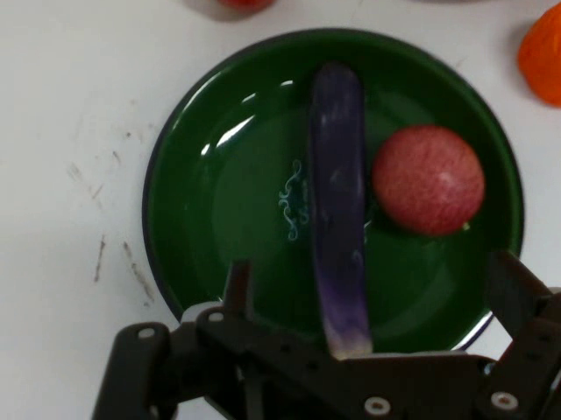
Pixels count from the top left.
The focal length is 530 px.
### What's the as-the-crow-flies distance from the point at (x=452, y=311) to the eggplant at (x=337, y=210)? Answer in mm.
96

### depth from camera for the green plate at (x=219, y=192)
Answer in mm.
351

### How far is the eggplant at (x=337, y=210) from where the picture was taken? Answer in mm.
302

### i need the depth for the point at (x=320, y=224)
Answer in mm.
303

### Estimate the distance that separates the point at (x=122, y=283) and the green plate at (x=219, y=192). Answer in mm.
86

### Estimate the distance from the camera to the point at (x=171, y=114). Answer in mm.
341

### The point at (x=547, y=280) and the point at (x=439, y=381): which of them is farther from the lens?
point at (x=547, y=280)

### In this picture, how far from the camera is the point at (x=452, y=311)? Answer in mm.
321

